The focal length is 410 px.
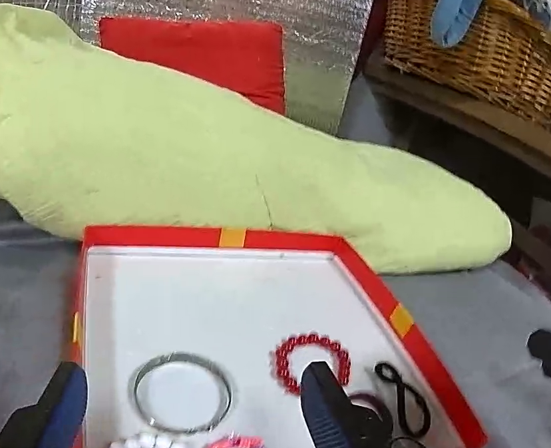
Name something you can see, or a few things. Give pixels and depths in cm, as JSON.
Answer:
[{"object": "box", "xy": [257, 301], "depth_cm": 34.7}]

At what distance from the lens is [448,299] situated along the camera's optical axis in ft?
1.554

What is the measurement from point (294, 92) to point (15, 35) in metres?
0.730

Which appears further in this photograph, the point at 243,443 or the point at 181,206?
the point at 181,206

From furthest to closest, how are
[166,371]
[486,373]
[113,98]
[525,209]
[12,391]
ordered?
[525,209]
[486,373]
[113,98]
[166,371]
[12,391]

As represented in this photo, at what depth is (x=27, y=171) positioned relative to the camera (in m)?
0.289

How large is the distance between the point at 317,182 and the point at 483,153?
32.35 inches

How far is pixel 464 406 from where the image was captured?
0.263 meters

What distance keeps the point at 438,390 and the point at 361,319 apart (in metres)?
0.101

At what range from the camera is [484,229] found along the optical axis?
527 millimetres

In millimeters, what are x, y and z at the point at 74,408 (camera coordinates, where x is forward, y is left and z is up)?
(88, 50, -48)

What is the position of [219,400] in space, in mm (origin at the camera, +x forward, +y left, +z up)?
(245, 33, -113)

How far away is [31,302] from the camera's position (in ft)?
0.907

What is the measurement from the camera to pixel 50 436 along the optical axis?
7.0 centimetres

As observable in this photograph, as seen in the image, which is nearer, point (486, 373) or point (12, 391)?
point (12, 391)

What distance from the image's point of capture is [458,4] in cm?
60.5

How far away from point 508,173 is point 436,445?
2.975 feet

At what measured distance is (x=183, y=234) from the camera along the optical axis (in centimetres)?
37.3
